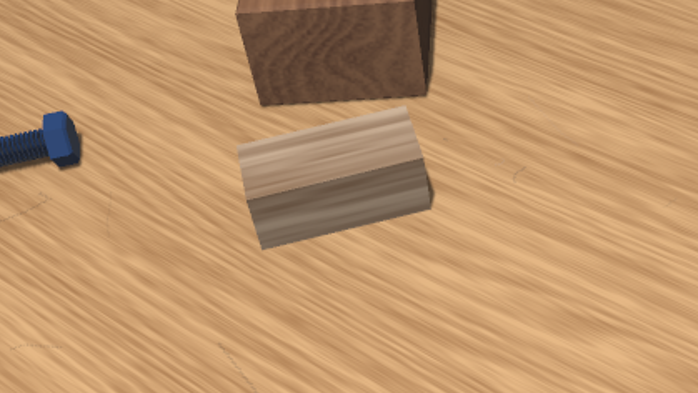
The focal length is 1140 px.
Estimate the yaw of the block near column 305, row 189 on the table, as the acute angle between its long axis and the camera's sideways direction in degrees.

10°.

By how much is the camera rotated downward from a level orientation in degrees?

43°.

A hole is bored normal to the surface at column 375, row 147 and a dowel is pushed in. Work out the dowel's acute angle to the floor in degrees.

90°.

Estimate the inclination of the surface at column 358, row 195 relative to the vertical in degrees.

0°.

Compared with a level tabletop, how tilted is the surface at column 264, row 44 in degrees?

90°.

